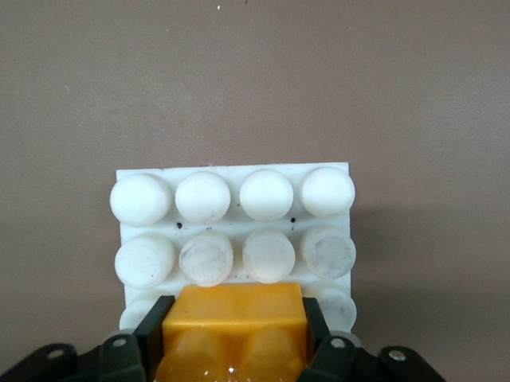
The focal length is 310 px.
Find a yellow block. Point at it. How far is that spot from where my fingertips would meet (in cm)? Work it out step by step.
Where the fingertips would meet: at (238, 311), depth ≈ 16.4 cm
Yellow block: at (234, 332), depth ≈ 12.1 cm
Ahead = object depth - fingertip depth = 12.1 - 16.4 = -4.3 cm
Right of the fingertips ≈ 0.1 cm
Down from the fingertips ≈ -0.8 cm
Distance = √(ahead² + right² + down²) = √((-4.3)² + 0.1² + (-0.8)²) = 4.4 cm
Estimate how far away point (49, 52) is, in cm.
15.5
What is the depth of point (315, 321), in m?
0.131
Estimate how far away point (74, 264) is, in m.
0.166
